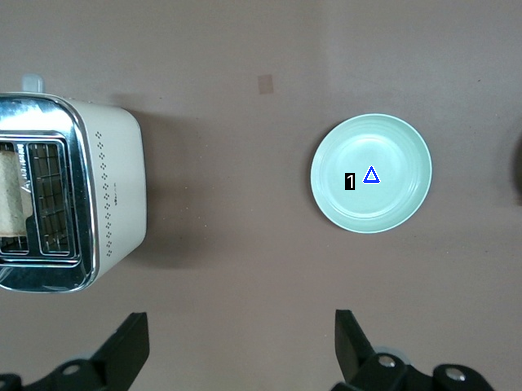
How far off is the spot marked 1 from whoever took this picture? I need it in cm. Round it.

54 cm.

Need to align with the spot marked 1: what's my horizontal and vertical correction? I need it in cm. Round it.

19 cm to the right, 7 cm up.

